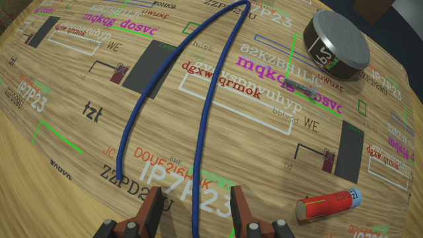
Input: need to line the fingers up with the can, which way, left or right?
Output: Right.
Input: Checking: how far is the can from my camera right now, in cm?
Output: 14.8 centimetres.
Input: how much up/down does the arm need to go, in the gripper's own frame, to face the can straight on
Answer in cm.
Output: Up 12.1 centimetres.
